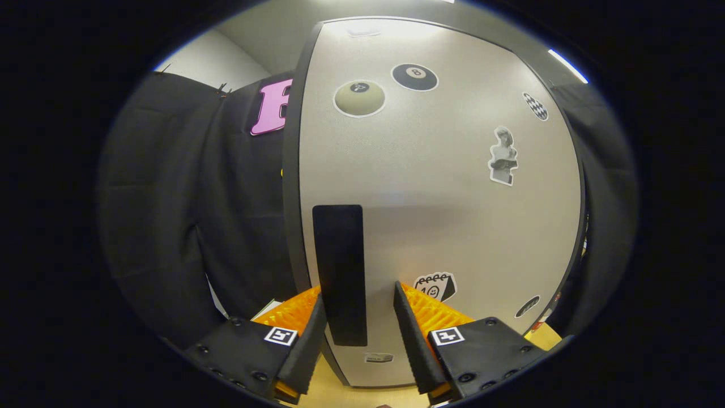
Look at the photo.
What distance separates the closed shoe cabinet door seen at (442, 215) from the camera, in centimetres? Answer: ~13.8 cm
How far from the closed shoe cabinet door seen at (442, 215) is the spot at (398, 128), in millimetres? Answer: ~85 mm
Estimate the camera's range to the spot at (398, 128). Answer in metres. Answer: ~0.129 m
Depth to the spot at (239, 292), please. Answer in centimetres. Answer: ~64.0 cm
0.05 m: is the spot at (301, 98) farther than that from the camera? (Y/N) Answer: Y
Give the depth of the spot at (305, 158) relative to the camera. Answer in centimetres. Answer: ~13.2 cm
